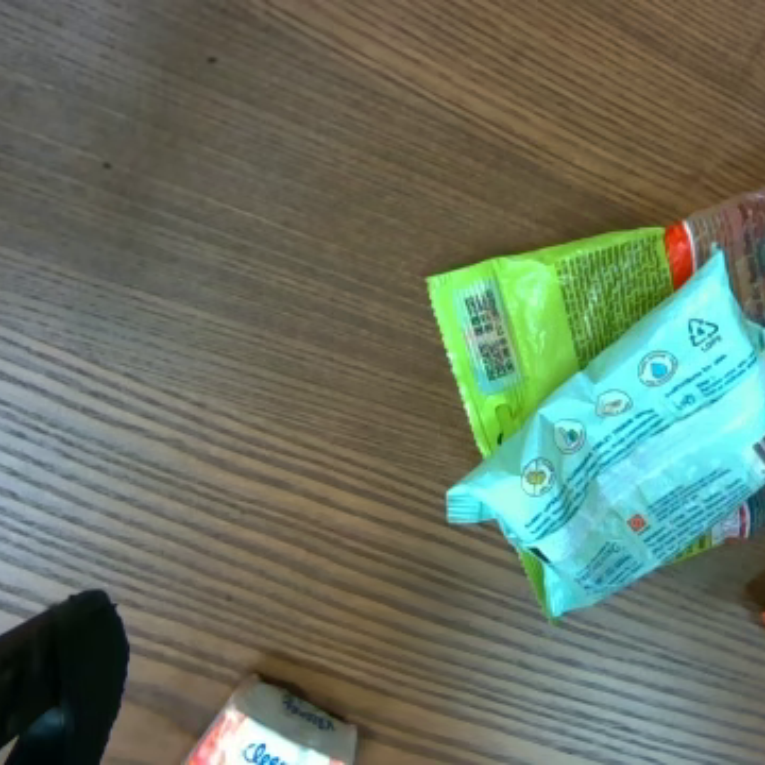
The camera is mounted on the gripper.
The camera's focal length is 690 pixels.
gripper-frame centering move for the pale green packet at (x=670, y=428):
65 millimetres right / 40 millimetres down
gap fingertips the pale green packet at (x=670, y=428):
148 millimetres
